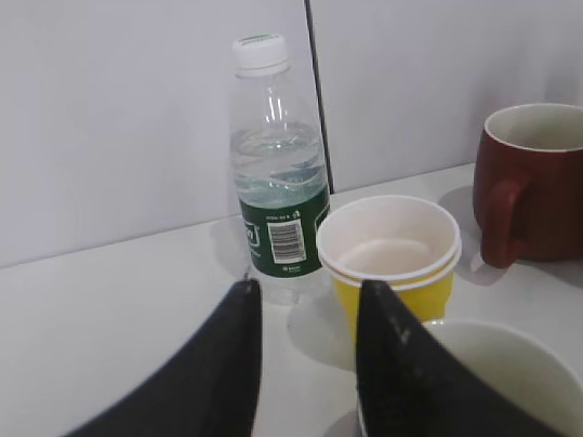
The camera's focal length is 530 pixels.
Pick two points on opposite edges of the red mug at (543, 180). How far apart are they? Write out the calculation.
True size ≈ 11.0 cm
Edges: (539, 104), (548, 260)
Size in the image = √((548 - 539)² + (260 - 104)²) = 156 px
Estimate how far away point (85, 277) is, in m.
0.414
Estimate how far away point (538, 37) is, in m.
0.459
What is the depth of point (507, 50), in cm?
45.9
